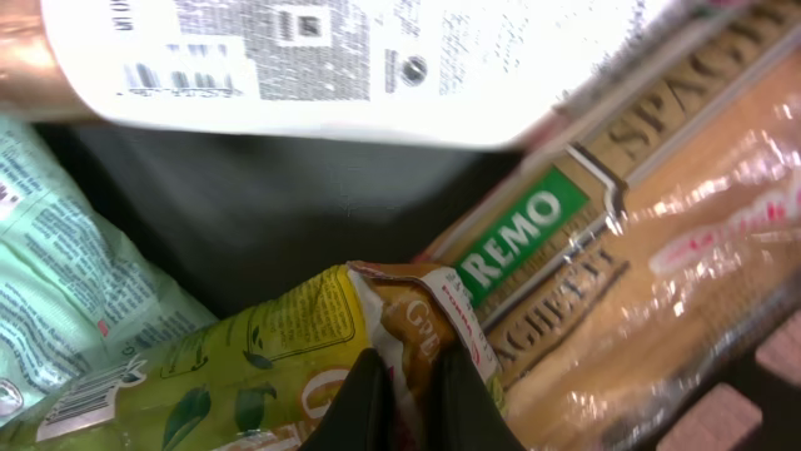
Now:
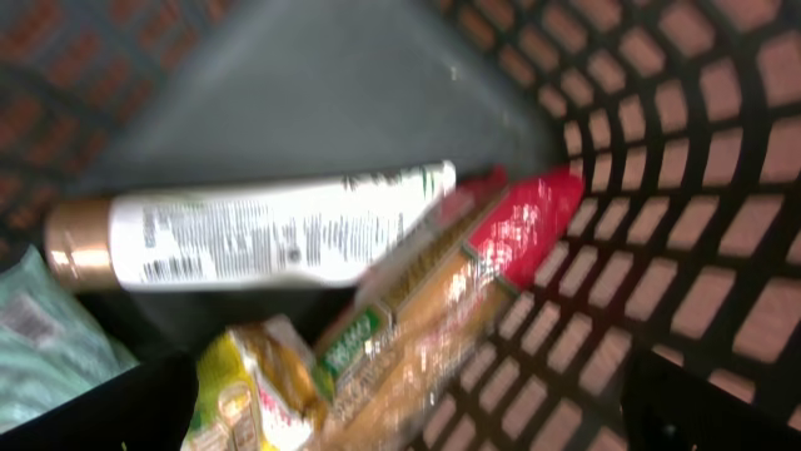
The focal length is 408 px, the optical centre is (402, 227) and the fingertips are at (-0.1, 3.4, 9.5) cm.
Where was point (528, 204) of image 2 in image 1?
out of view
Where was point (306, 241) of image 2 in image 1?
[439, 35]
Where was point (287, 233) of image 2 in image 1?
[402, 12]
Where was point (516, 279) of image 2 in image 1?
out of view
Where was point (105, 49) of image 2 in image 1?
out of view
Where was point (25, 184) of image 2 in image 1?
out of view
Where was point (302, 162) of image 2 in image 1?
out of view
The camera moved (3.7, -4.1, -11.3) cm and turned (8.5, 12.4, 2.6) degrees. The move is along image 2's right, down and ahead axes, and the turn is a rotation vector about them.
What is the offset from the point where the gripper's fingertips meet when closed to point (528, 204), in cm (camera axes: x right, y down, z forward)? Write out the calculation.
Same point in image 1: out of view, so can't triangulate
Depth by eye ≈ 21.7 cm
Right of the camera = (x − centre x) × depth ÷ focal length = (528 − 402) × 21.7 ÷ 408 = 6.7 cm
Down from the camera = (y − centre y) × depth ÷ focal length = (204 − 227) × 21.7 ÷ 408 = -1.2 cm
From the fingertips = (right, down, depth) − fingertips = (6.7, -1.2, 21.7) − (-0.1, 3.4, 9.5) = (6.8, -4.6, 12.2) cm
Between the fingers? no
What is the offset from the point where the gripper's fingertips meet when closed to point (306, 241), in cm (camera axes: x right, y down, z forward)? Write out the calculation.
Same point in image 1: (439, 35)
Lens distortion: small
With the camera's turn undone = (439, 35) rotated by (-8.5, -12.4, -2.6) degrees = (344, 104)
Shift in y = 104 − 241 = -137 px
Pixels from centre = 104 − 227 = -123 px
Depth = (focal length × move down − pixels from centre × move ahead) ÷ shift = (408 × (-4.1) − (-123) × (-11.3)) ÷ (-137) = (-1672.8 − 1389.9) ÷ (-137) = -3062.7 ÷ (-137) = 22.4 cm
Right of the camera = (x − centre x) × depth ÷ focal length = (306 − 402) × 22.4 ÷ 408 = -5.3 cm
Down from the camera = (y − centre y) × depth ÷ focal length = (241 − 227) × 22.4 ÷ 408 = 0.8 cm
From the fingertips = (right, down, depth) − fingertips = (-5.3, 0.8, 22.4) − (-0.1, 3.4, 9.5) = (-5.2, -2.6, 12.9) cm
Between the fingers? no
